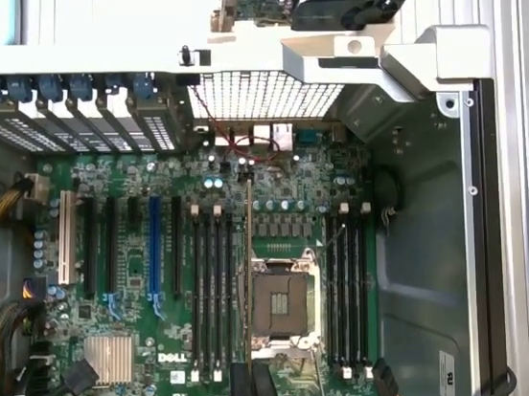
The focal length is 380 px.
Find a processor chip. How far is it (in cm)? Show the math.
Location: (281, 294)
Endpoints: (280, 275), (280, 337)
Apparent size = 337 − 275 = 62 px
Physical size ≈ 5.8 cm
Depth = focal length × physical size / apparent size = 380 × 5.8 / 62 = 35.5 cm
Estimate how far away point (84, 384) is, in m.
0.298
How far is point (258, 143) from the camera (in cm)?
34.0
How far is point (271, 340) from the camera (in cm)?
35.0
